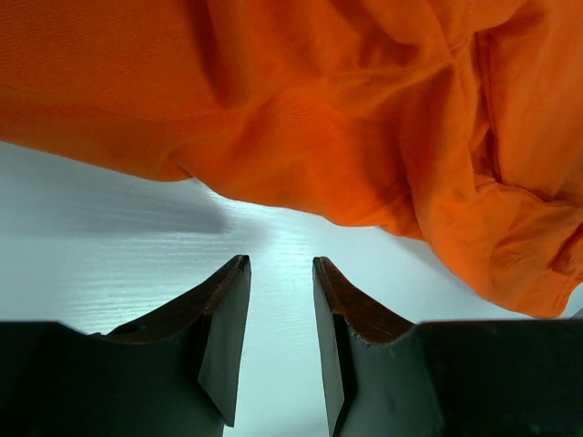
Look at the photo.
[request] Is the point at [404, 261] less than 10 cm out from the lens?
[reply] No
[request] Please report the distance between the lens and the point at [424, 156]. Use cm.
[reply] 13.4 cm.
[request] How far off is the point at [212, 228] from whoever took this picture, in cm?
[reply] Somewhere near 14.9 cm.
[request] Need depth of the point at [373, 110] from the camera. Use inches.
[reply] Close to 5.2 in.
